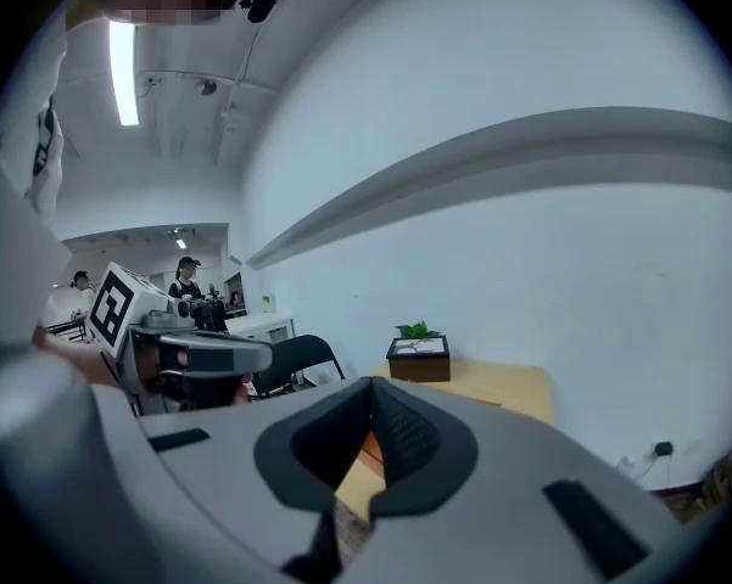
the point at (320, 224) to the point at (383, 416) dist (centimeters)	129.5
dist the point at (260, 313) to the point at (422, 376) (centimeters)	233.0
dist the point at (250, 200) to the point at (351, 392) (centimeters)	289.2
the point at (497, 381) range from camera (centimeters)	48.3
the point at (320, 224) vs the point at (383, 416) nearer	point at (383, 416)
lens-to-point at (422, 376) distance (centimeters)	57.9
